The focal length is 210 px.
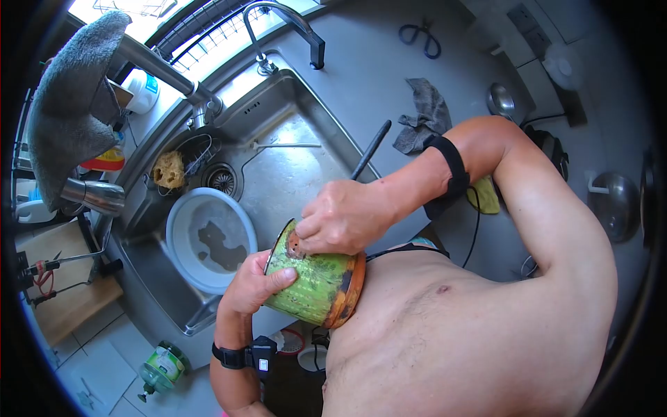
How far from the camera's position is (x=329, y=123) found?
61.6cm

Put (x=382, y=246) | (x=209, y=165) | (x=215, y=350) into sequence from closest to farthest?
(x=215, y=350)
(x=382, y=246)
(x=209, y=165)

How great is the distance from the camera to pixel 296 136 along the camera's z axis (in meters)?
0.65

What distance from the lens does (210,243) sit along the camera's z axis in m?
0.62

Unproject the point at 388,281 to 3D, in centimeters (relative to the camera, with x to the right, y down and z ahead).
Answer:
(8.2, 12.1, 29.2)

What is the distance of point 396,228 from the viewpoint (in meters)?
0.45

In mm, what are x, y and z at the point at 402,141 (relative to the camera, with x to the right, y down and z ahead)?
(154, -130, 447)

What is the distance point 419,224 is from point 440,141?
9.97 inches

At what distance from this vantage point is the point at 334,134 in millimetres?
627

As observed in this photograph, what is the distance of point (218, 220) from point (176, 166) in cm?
23.3

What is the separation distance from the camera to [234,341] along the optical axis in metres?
0.24

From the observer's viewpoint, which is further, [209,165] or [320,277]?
[209,165]

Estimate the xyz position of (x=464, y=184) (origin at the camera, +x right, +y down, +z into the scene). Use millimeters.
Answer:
(181, -22, 252)

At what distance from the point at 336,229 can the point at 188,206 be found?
0.59 m

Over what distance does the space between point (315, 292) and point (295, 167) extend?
448 mm

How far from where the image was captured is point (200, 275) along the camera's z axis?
0.58m

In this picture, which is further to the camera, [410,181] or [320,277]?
[320,277]

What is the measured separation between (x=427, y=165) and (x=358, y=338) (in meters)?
0.24

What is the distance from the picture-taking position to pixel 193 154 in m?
0.55

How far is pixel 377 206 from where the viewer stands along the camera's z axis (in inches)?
9.77

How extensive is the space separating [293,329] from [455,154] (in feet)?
5.18

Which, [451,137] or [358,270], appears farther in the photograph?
[358,270]

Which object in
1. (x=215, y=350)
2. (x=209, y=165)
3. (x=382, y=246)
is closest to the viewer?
(x=215, y=350)
